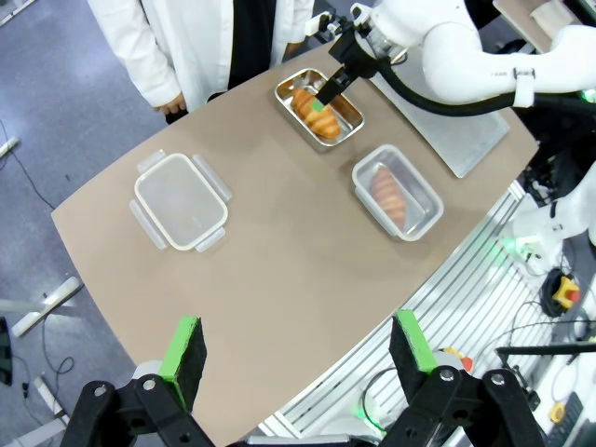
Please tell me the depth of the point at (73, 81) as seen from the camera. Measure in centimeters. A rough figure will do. approx. 154 cm
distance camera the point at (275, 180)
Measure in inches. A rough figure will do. approx. 26 in
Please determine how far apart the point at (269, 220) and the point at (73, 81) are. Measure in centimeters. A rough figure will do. approx. 173 cm
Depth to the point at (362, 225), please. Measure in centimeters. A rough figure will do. approx. 68 cm
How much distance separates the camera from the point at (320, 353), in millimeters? approx. 601 mm
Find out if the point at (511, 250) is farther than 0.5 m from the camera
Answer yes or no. yes
